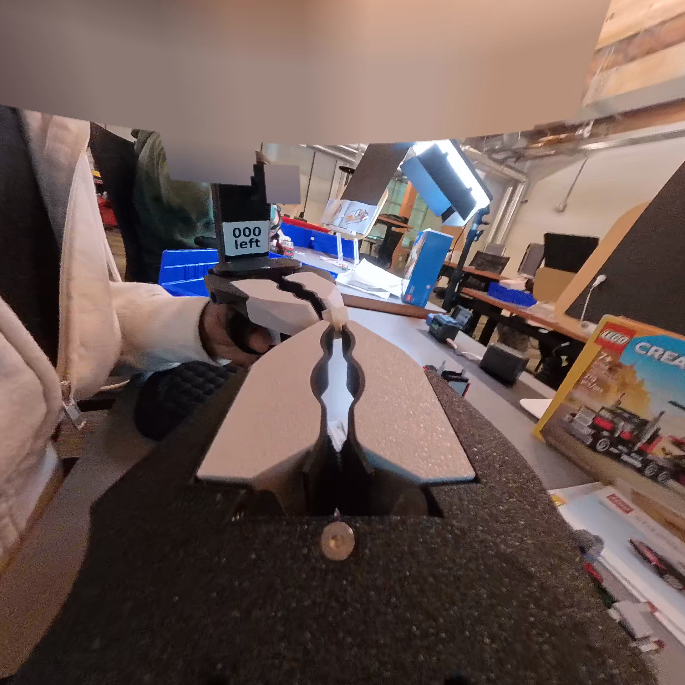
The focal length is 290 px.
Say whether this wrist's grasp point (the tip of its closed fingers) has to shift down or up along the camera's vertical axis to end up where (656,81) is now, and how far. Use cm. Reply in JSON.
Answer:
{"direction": "up", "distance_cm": 219.6}

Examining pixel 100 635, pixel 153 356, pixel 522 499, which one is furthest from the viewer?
pixel 153 356

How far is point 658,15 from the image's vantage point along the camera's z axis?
91.03 inches

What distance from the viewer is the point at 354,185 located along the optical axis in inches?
52.78

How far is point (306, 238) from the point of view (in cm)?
168.7

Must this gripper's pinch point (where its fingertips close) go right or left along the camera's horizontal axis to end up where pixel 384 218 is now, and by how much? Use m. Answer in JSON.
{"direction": "right", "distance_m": 0.614}

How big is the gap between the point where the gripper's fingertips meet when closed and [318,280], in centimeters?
7.4

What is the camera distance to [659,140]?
3651mm

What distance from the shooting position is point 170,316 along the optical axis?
29.4 centimetres

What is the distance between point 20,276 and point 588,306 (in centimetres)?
67.0

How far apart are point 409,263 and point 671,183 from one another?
63.1cm

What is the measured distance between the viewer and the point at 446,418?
0.08 metres

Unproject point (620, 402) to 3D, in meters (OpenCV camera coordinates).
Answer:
(0.328, 0.071, 0.338)

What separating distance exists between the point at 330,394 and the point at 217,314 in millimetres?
183

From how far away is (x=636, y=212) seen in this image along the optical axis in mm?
460

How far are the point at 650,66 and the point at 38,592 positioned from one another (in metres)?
4.45

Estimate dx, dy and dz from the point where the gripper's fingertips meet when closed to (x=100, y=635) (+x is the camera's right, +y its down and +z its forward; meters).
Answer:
(-0.032, 0.049, -0.105)

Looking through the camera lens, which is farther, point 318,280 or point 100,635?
point 318,280

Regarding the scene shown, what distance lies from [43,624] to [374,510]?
0.622ft

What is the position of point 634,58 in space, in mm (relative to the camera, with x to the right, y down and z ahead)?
(2794, -2719, 2753)

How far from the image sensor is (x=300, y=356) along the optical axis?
0.10m

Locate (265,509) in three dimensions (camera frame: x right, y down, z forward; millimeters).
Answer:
(-15, 34, 58)

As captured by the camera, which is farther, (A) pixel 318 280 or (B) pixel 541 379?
(B) pixel 541 379

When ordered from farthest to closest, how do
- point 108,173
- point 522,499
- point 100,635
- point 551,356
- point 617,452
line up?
point 551,356 → point 108,173 → point 617,452 → point 522,499 → point 100,635

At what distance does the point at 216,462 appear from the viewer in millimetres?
67

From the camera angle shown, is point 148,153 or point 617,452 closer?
point 617,452

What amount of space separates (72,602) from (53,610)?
0.17m
